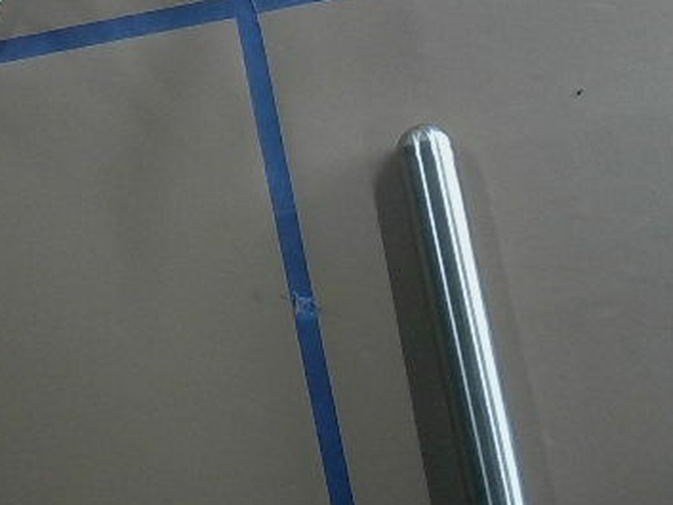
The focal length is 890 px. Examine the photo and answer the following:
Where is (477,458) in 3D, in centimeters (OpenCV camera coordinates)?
(5.8, 8.4, 36.9)

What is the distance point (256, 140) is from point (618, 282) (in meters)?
0.168

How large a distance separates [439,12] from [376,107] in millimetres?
50

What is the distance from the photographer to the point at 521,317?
0.384 m

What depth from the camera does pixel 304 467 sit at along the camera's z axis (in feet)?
1.271

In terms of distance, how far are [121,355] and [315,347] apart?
83mm

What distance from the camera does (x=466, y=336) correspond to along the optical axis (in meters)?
0.368

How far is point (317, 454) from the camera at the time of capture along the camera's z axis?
1.270ft

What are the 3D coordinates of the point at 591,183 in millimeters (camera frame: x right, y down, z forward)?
(111, -30, 381)

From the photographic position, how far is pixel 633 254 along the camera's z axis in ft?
1.254

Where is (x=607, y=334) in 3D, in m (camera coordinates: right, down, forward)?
(0.117, 0.035, 0.384)

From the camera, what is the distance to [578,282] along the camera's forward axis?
0.383 meters

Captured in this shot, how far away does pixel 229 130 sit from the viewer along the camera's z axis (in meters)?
0.383

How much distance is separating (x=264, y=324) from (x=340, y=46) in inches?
4.92

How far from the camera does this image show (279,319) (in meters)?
0.385

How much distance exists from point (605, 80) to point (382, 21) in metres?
0.101

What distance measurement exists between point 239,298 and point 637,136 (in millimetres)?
186

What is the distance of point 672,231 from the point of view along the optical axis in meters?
0.382
